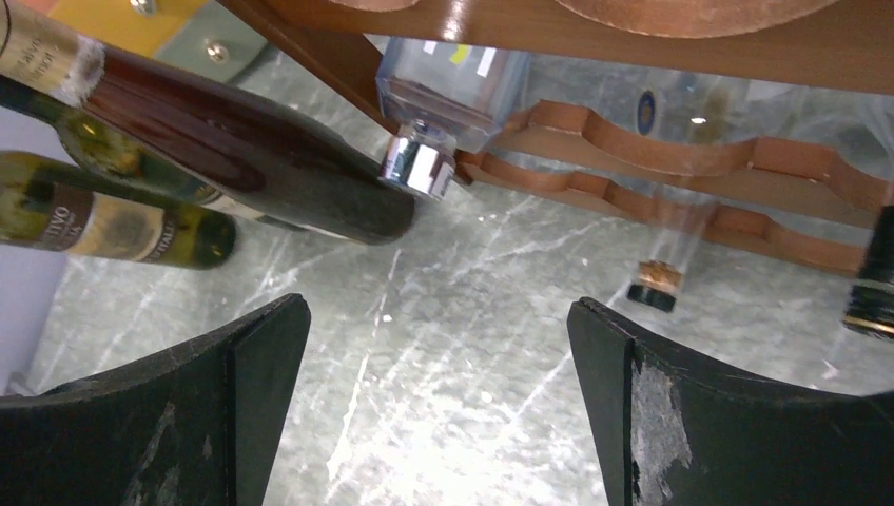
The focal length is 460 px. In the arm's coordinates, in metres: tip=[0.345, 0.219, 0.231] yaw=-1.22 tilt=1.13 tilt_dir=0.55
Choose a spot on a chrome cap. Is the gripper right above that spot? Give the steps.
Chrome cap: pixel (422, 163)
Where the gripper would land: (562, 332)
Gap right in the image ≈ -0.027 m
Gap up in the image ≈ 0.071 m
Image right, in the arm's axes = (cos(yaw), sin(yaw)) = (cos(-1.22), sin(-1.22)) = (0.344, -0.939)
Image up, in the arm's axes = (-sin(yaw), cos(yaw)) = (0.939, 0.344)
Move = gap right * image right + gap up * image up = -0.027 * (0.344, -0.939) + 0.071 * (0.939, 0.344) = (0.057, 0.050) m
Goal = tip + move = (0.345, 0.219) + (0.057, 0.050) = (0.402, 0.269) m
Distance to move = sqrt(0.057^2 + 0.050^2) = 0.076 m
Lined up (within 0.02 m)? 0.076 >= 0.02, so no
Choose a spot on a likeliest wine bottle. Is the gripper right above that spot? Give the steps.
Likeliest wine bottle: pixel (873, 276)
Where the gripper would land: (562, 332)
Gap right in the image ≈ 0.140 m
Gap up in the image ≈ 0.013 m
Image right, in the arm's axes = (cos(yaw), sin(yaw)) = (cos(-1.22), sin(-1.22)) = (0.344, -0.939)
Image up, in the arm's axes = (-sin(yaw), cos(yaw)) = (0.939, 0.344)
Move = gap right * image right + gap up * image up = 0.140 * (0.344, -0.939) + 0.013 * (0.939, 0.344) = (0.060, -0.127) m
Goal = tip + move = (0.345, 0.219) + (0.060, -0.127) = (0.405, 0.092) m
Distance to move = sqrt(0.060^2 + (-0.127)^2) = 0.140 m
Lined up (within 0.02 m)? 0.140 >= 0.02, so no
